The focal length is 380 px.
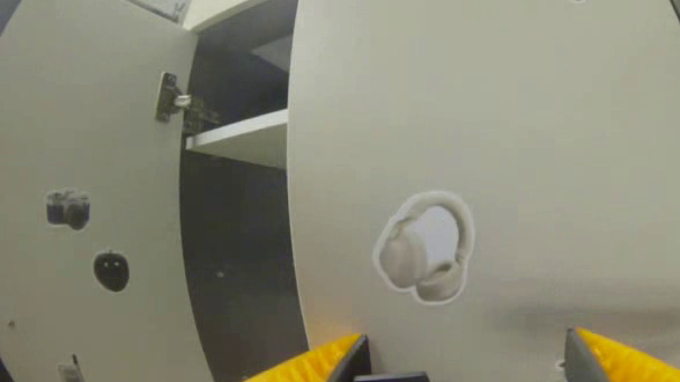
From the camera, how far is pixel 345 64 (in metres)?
0.182

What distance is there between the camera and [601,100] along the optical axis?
151 mm

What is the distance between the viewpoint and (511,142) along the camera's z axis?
0.157 metres

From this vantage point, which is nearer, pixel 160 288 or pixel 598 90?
pixel 598 90

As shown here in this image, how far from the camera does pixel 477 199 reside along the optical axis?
15.8 centimetres

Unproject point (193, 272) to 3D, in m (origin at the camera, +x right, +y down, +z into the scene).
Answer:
(-0.169, 0.099, 0.387)

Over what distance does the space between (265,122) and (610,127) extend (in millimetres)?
300

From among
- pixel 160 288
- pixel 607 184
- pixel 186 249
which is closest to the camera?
pixel 607 184

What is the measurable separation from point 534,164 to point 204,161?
38.1 cm

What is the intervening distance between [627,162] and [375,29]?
0.156m

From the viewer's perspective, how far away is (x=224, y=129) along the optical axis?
1.277ft

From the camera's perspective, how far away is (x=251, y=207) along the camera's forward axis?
50.2cm

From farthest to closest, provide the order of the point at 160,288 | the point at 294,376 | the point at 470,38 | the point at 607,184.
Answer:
the point at 160,288
the point at 470,38
the point at 607,184
the point at 294,376

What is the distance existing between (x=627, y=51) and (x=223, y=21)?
1.348ft

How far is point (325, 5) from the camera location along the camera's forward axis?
0.192m

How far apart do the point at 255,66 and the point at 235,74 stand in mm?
50

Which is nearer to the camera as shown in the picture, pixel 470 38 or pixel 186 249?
pixel 470 38

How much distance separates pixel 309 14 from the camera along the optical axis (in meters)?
0.194

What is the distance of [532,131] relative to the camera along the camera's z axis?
15.6 cm

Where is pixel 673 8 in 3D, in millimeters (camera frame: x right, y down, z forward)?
(214, -149, 146)

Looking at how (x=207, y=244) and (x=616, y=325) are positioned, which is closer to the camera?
(x=616, y=325)

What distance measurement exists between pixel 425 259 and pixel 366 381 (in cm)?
6.7

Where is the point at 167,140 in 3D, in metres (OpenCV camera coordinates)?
(-0.193, -0.058, 0.373)
